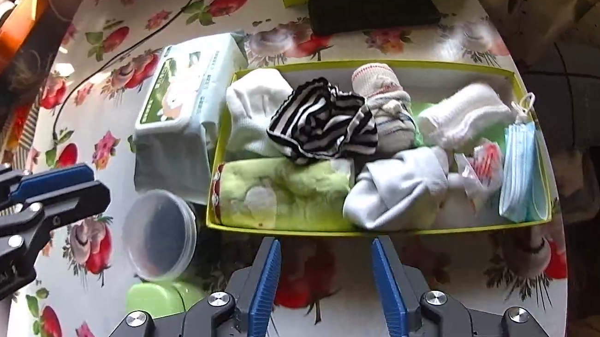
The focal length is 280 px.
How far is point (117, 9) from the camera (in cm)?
40.9
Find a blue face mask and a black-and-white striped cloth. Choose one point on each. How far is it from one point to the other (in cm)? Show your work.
Blue face mask: pixel (520, 152), depth: about 18.8 cm
Black-and-white striped cloth: pixel (323, 121), depth: about 21.4 cm
Offset across the image: about 16.0 cm
Depth offset = 21.4 - 18.8 = 2.6 cm
Straight-line distance = sqrt(offset across the image^2 + depth offset^2) = sqrt(16.0^2 + 2.6^2) = 16.2 cm
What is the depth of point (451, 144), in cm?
20.3
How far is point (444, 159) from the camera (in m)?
0.200
